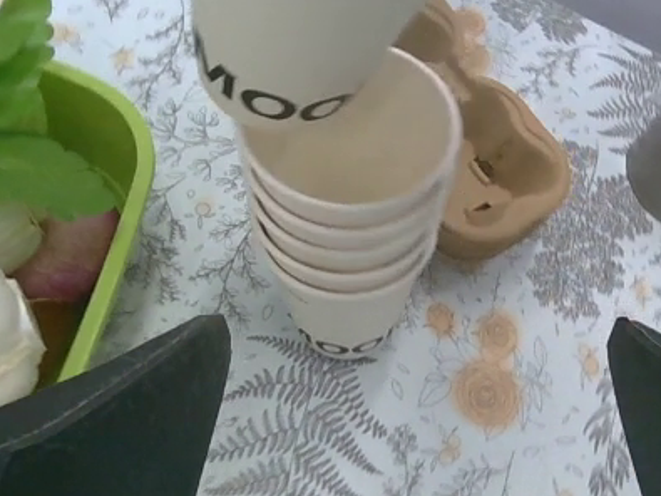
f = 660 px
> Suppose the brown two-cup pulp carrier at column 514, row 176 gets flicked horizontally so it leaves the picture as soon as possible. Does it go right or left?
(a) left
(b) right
b
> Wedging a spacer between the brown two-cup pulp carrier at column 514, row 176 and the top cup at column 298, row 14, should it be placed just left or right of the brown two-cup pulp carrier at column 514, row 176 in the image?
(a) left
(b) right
a
